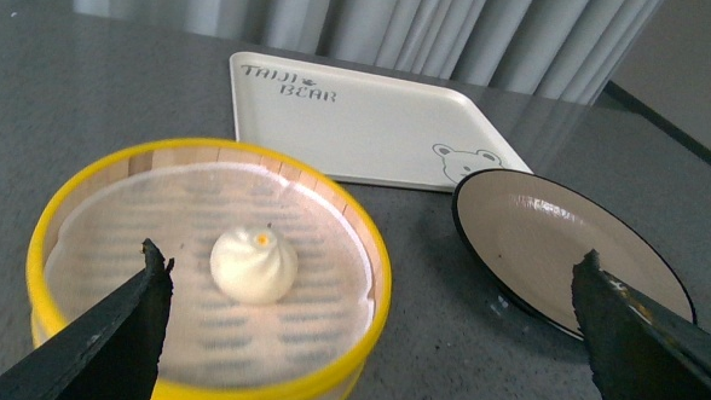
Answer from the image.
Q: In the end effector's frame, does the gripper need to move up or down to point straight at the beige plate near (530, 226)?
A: You'd move down.
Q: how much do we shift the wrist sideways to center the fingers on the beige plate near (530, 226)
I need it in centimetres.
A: About 20.3 centimetres right, I think.
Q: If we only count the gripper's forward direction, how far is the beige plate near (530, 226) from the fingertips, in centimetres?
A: 32.3 centimetres from the fingertips.
